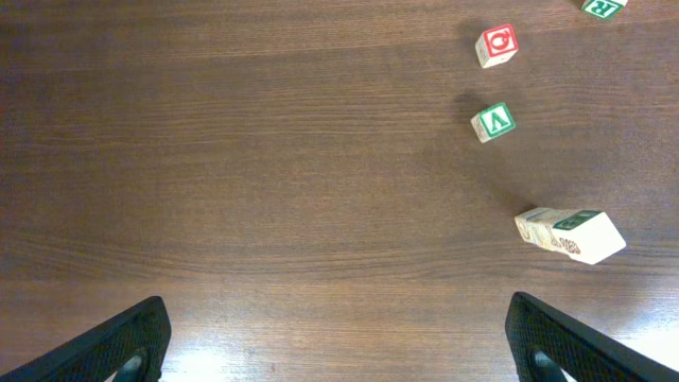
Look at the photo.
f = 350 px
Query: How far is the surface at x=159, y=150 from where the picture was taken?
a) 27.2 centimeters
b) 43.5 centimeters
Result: b
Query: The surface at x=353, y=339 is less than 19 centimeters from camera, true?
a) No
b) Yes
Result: a
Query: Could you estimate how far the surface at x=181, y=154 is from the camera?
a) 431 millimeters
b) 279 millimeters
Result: a
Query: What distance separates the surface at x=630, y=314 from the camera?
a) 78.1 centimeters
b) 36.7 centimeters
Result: b
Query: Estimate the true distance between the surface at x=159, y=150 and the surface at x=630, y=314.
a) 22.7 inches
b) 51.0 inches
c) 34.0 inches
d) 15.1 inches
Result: a
